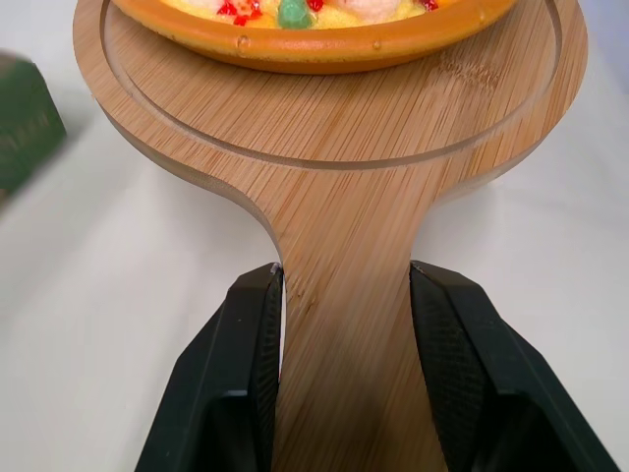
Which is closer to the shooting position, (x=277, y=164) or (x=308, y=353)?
(x=308, y=353)

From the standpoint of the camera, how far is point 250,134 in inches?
4.55

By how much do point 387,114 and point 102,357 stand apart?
5.78 inches

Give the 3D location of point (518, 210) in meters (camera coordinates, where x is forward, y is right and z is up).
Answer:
(0.228, 0.119, 0.015)

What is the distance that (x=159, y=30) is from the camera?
0.119m

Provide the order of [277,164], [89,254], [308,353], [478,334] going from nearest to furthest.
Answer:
[478,334], [308,353], [277,164], [89,254]

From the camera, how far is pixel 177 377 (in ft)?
0.204

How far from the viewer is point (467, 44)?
13.5 centimetres

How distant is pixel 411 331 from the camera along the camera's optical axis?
0.090m

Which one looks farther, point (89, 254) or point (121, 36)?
point (89, 254)

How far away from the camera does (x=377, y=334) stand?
8.9 centimetres

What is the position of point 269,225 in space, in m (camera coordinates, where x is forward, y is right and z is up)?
(0.105, -0.013, 0.003)

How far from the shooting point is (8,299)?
0.547ft

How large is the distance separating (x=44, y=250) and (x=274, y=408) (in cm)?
16.3

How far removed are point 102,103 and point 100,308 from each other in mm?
93

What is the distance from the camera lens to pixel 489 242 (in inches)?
8.22

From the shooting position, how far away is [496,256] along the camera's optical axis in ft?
0.670

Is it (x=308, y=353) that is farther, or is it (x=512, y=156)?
(x=512, y=156)

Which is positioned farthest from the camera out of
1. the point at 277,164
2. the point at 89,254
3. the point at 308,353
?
the point at 89,254

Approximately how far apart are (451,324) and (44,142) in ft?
0.716

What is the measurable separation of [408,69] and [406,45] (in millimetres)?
14

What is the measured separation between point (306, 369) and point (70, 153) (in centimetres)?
20.5

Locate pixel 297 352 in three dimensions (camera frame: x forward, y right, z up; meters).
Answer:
(0.086, -0.004, -0.026)
